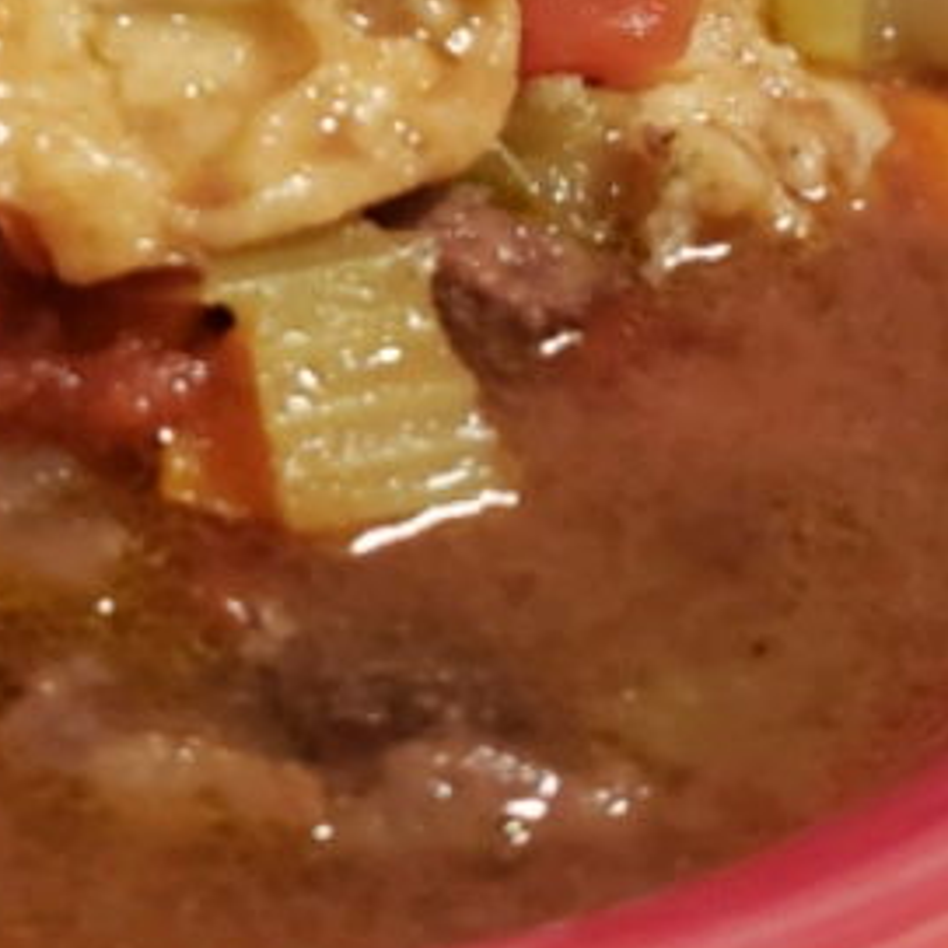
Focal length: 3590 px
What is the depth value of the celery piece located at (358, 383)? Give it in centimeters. Somewhere near 25.3 centimeters.
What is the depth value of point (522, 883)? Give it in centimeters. Somewhere near 22.7 centimeters.
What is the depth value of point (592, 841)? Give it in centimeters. Somewhere near 23.0 centimeters.
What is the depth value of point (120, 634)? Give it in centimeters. Somewhere near 24.5 centimeters.
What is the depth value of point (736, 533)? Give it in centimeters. Somewhere near 25.4 centimeters.
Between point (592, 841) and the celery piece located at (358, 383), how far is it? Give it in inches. They're about 1.5 inches apart.
